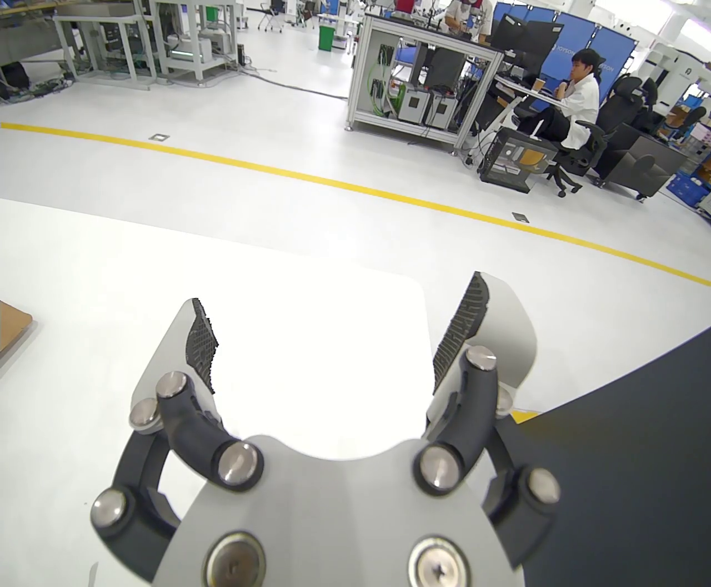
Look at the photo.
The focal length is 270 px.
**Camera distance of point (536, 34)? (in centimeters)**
184.9

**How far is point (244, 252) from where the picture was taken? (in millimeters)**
437

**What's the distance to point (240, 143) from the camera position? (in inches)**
84.4

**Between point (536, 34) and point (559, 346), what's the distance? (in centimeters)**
241.1

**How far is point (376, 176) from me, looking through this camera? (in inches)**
83.0

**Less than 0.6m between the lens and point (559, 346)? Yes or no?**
No

